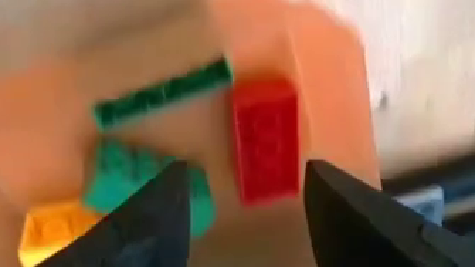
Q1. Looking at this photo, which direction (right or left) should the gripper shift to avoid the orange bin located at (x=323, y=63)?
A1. Left

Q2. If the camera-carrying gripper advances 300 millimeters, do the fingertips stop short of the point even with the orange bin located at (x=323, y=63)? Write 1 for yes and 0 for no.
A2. 0

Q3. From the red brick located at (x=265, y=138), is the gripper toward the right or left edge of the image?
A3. Left

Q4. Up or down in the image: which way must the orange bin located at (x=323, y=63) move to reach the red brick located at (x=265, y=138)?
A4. Down

